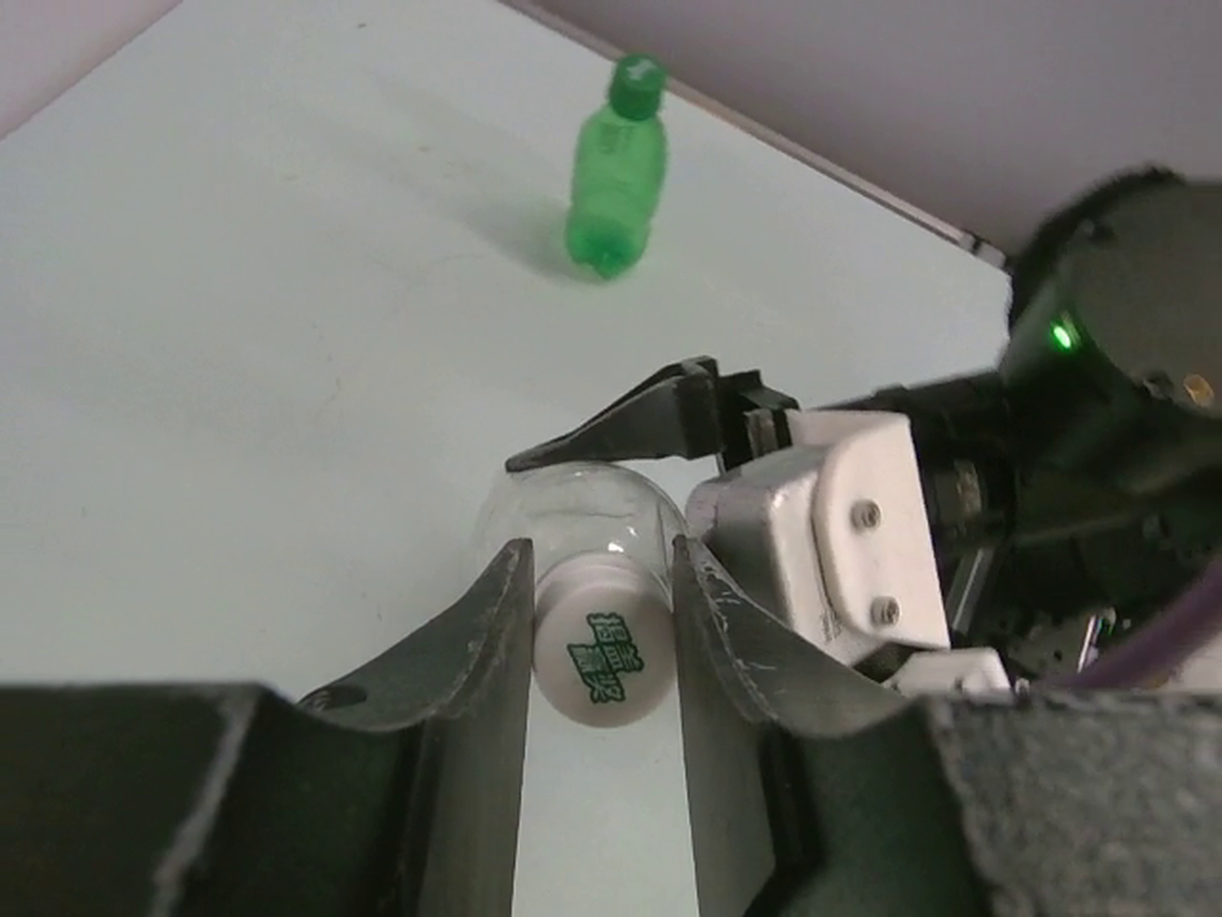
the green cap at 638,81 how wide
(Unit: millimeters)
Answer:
28 mm
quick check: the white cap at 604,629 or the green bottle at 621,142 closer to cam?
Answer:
The white cap
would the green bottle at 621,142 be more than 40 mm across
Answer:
Yes
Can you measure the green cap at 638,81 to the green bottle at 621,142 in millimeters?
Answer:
41 mm
